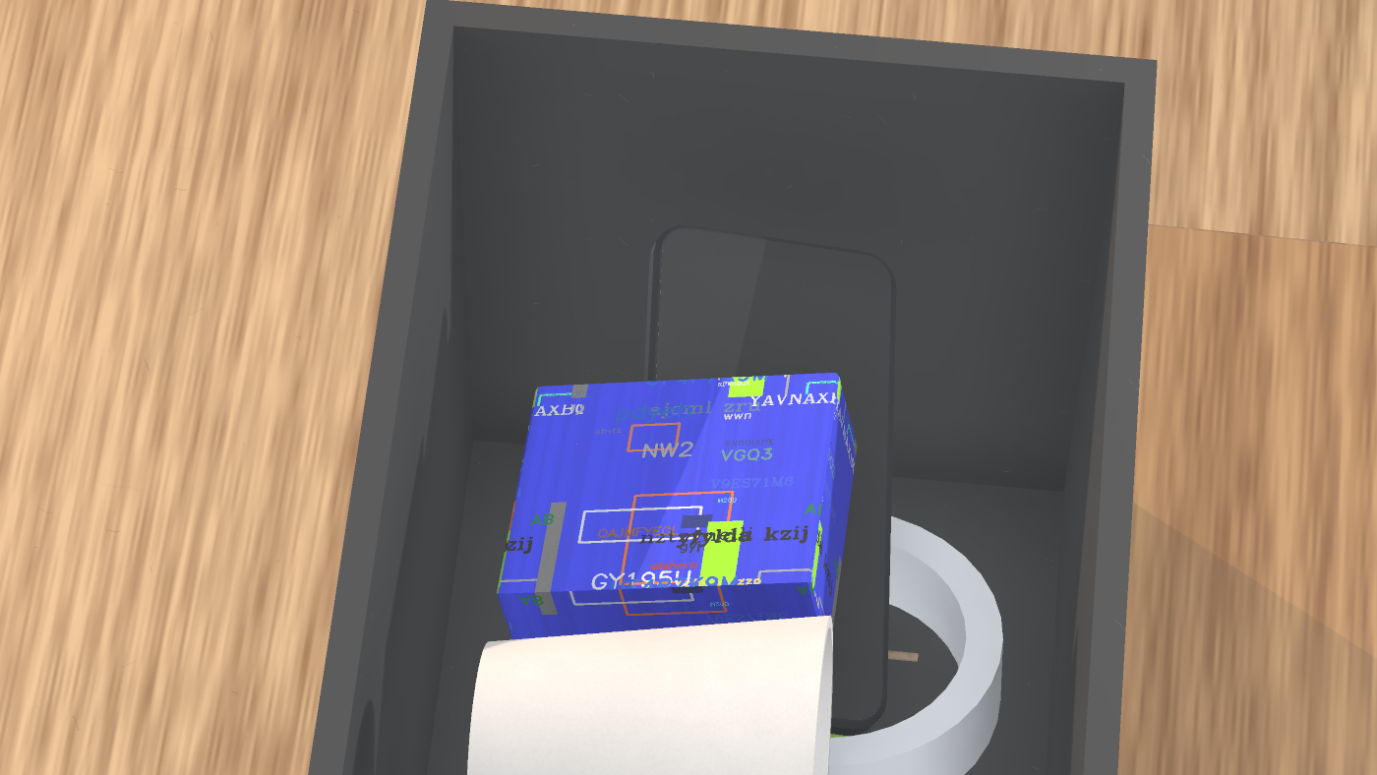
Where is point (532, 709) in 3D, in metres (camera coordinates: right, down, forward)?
(-0.039, 0.081, 1.248)

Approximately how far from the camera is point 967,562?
136.5 centimetres

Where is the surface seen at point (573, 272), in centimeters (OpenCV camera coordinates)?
(-3.4, -3.4, 145.0)

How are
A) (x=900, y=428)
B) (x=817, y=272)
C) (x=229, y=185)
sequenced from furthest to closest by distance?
(x=229, y=185) → (x=900, y=428) → (x=817, y=272)

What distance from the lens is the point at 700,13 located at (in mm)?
2663

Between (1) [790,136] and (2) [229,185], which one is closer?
(1) [790,136]

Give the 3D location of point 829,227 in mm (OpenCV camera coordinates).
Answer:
(40, -46, 1417)

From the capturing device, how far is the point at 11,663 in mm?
2448

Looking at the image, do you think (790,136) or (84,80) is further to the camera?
(84,80)

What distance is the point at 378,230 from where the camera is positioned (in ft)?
8.484

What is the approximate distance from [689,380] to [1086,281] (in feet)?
0.471

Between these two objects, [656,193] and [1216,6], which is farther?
[1216,6]

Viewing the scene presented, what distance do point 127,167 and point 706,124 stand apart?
1.262 m

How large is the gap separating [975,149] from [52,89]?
1.324m

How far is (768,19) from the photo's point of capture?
104.77 inches

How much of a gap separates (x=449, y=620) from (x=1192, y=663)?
0.739 feet

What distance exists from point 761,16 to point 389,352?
1.385 metres

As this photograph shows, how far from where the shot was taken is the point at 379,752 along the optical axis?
4.332 ft

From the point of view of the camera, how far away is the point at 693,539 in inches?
51.40

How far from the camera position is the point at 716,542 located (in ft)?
4.275

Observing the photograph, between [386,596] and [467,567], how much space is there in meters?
0.210

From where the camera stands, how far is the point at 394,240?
1.314 m

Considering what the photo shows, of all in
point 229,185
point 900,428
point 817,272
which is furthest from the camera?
point 229,185
